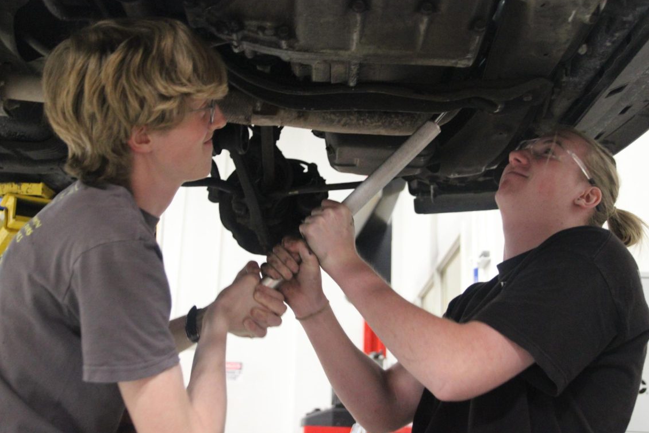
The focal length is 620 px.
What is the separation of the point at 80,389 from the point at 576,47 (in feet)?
2.94

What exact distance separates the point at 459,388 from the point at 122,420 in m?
0.52

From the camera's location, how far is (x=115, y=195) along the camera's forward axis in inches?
32.2

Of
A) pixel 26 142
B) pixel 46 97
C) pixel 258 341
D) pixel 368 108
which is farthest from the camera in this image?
pixel 258 341

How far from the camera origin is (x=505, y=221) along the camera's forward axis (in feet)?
4.16

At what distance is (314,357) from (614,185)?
3508 mm

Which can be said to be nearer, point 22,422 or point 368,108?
point 22,422

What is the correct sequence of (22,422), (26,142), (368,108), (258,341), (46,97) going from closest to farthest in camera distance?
1. (22,422)
2. (46,97)
3. (368,108)
4. (26,142)
5. (258,341)

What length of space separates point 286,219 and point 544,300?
0.76 m

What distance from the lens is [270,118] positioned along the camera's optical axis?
1.14 m

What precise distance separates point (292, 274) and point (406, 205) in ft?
14.9

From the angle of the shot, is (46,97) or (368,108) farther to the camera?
(368,108)

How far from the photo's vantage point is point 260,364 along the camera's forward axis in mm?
4529

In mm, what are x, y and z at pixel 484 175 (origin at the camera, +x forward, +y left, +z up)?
(1537, -396, 101)

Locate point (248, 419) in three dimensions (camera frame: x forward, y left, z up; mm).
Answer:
(4358, 539, -1430)

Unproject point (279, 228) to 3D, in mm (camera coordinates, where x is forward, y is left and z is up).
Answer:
(1552, 114, -29)

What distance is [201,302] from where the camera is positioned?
14.9ft

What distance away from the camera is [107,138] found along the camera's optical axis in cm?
86

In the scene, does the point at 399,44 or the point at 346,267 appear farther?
the point at 346,267

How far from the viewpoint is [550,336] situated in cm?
91

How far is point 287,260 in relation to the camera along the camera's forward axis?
1213mm

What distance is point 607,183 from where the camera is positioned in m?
1.22

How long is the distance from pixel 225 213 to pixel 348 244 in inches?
19.5
